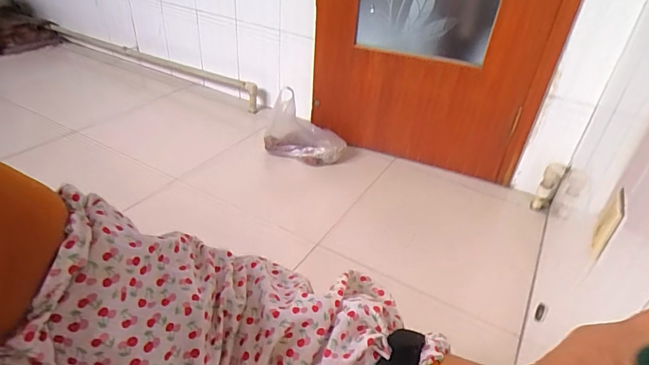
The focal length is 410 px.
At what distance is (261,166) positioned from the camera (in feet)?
5.977

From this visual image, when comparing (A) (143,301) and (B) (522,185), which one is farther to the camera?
(B) (522,185)

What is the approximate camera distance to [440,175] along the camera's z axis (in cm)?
166.6

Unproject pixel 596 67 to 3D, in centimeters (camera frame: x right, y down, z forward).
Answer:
(85.1, -36.1, 129.5)

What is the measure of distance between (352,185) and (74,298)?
4.980 ft

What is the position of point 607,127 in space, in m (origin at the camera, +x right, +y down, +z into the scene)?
(0.912, -0.176, 1.333)

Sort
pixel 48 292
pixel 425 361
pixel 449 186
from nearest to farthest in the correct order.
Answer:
pixel 48 292 < pixel 425 361 < pixel 449 186

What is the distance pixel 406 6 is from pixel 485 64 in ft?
1.132

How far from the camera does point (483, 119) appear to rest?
158.3cm

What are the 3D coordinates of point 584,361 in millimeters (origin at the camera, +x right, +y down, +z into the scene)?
(152, 105, 242)

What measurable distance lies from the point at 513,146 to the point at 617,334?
1.463 m

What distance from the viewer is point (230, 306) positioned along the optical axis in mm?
284

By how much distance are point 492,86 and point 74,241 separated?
149.9 cm

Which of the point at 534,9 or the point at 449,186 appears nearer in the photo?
the point at 534,9

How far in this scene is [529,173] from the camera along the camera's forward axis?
1599 millimetres

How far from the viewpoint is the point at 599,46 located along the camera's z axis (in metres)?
1.251

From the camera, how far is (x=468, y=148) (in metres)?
1.680

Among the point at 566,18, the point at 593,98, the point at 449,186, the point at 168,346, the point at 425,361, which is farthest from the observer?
the point at 449,186

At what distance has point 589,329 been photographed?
0.869 feet

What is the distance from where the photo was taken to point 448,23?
1.400 metres

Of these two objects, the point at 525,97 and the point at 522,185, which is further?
the point at 522,185

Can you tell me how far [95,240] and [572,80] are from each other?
58.79 inches

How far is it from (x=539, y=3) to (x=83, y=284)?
1.372 meters
